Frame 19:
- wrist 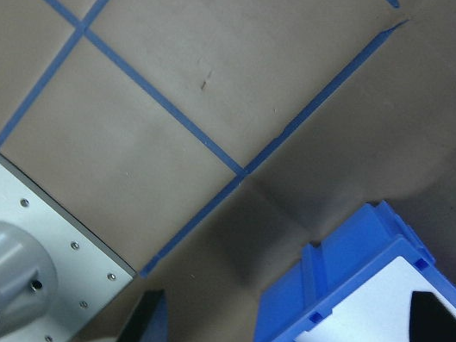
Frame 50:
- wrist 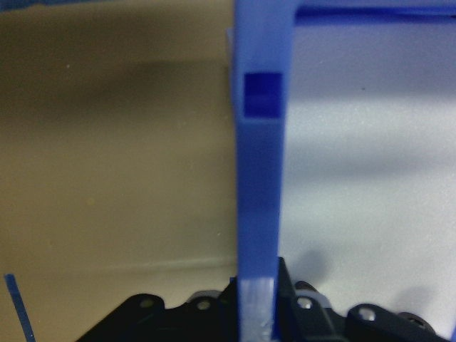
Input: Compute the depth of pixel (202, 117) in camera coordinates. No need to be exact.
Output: 277 millimeters.
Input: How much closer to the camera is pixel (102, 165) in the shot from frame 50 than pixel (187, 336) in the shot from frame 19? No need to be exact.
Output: 235 millimeters.
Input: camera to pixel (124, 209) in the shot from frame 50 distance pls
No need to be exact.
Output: 301 millimeters.
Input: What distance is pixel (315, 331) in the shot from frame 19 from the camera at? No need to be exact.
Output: 463 millimeters.
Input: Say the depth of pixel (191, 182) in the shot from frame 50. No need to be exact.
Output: 298 millimeters.
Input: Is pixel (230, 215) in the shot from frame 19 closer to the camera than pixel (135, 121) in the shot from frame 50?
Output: No.
